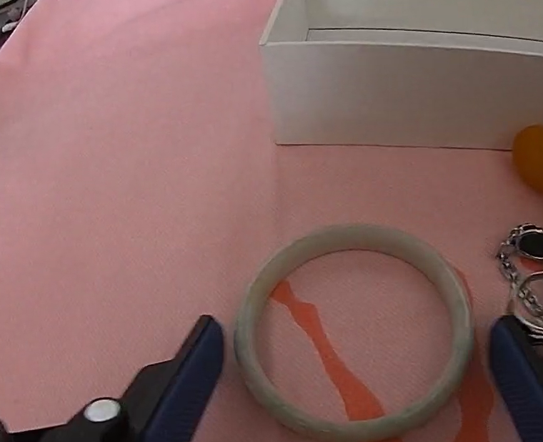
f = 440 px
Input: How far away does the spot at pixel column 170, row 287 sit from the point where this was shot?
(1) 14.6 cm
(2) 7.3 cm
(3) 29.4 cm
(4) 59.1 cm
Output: 1
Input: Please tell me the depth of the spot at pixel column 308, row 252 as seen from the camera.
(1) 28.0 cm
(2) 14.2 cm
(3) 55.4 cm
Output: 2
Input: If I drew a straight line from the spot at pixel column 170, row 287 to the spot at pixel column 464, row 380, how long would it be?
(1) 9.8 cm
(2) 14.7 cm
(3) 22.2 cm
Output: 1
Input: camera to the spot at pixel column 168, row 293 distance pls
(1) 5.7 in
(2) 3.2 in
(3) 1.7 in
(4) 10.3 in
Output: 1
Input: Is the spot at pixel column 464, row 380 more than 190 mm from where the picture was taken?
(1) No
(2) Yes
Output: 1
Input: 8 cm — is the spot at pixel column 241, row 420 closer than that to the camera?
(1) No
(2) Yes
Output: 1
